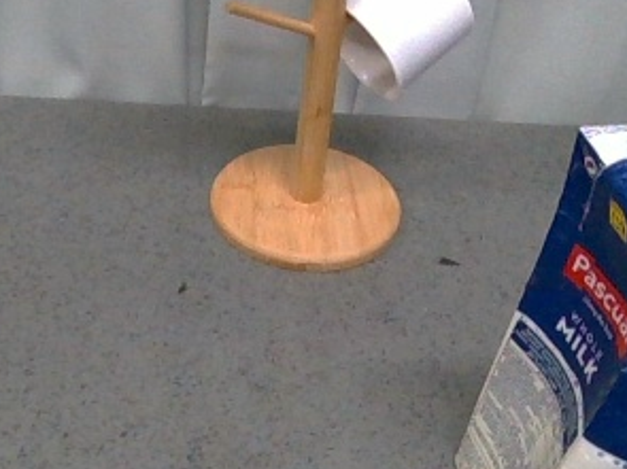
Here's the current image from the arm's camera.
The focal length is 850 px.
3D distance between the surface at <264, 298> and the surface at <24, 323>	14.0 cm
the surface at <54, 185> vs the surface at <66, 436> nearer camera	the surface at <66, 436>
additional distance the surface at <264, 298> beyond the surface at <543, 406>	15.2 cm
